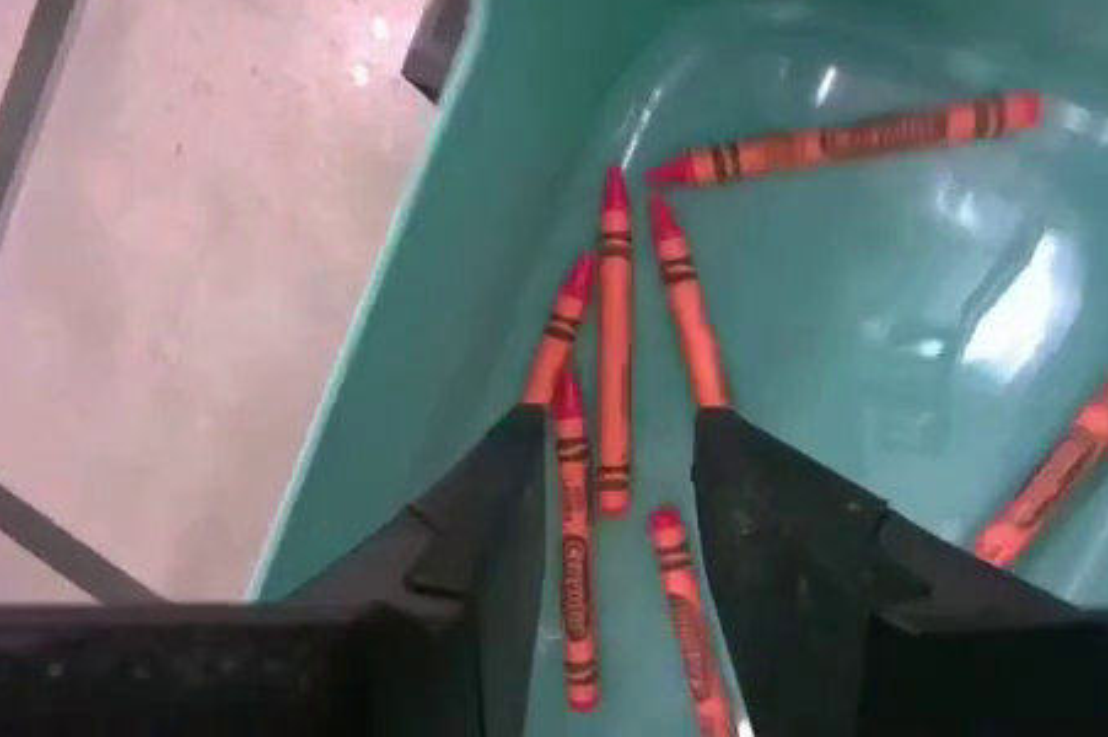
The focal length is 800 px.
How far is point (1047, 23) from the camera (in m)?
0.17
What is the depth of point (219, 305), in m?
0.26
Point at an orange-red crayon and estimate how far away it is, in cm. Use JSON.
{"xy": [998, 114], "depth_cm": 18.9}
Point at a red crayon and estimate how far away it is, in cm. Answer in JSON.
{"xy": [561, 327], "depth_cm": 21.0}
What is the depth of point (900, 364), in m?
0.20
